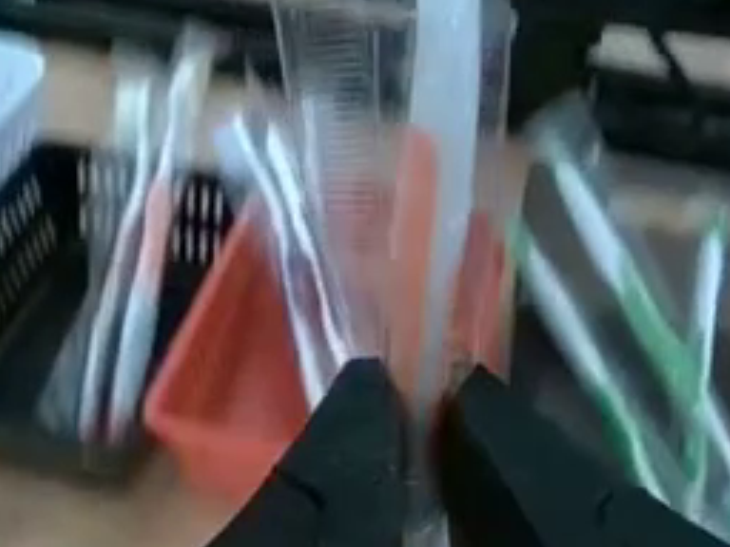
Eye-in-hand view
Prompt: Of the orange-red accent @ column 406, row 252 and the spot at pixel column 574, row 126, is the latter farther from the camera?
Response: Yes.

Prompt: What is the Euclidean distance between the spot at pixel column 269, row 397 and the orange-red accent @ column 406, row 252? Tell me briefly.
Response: Close to 0.303 metres.

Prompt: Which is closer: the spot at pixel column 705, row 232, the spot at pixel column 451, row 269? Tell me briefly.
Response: The spot at pixel column 451, row 269 is closer.

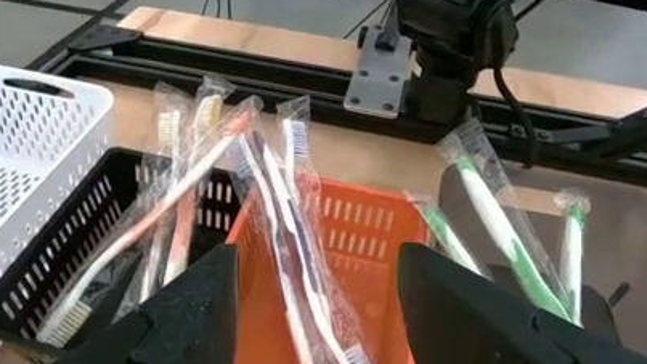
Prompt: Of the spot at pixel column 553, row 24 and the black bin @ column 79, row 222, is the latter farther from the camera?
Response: No.

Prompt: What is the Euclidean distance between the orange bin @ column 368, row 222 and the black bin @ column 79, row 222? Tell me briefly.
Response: Close to 0.188 metres.

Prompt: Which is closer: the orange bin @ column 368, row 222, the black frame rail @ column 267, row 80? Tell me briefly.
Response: The orange bin is closer.

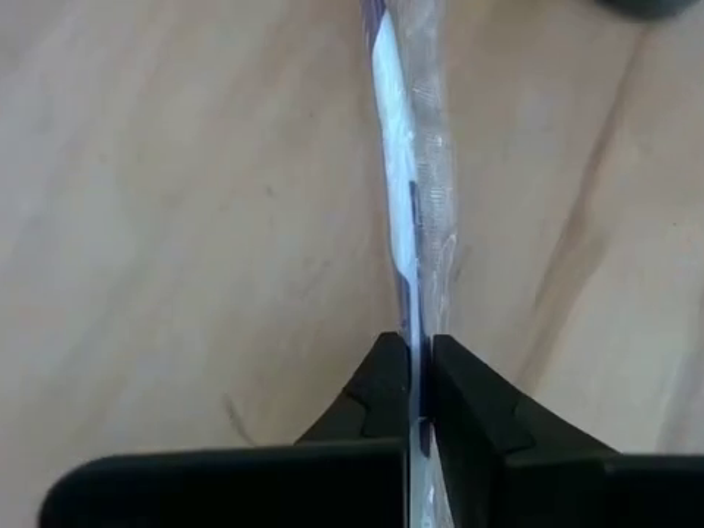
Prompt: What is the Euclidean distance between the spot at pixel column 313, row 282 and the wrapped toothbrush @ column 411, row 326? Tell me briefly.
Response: Close to 0.025 metres.

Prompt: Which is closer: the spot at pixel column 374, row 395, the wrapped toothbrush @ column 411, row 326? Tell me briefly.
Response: The spot at pixel column 374, row 395 is closer.

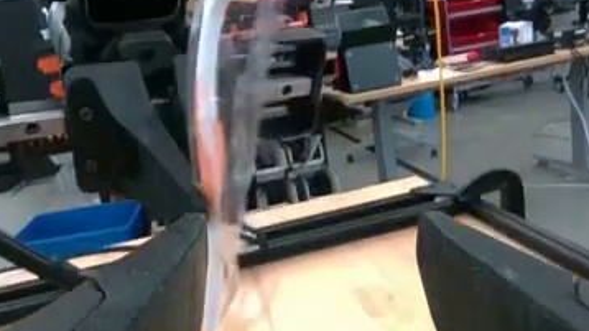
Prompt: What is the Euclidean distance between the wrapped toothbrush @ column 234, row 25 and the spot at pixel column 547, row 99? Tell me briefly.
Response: Close to 5.180 metres.

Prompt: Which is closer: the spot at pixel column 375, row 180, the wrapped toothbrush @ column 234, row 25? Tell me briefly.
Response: The wrapped toothbrush @ column 234, row 25 is closer.

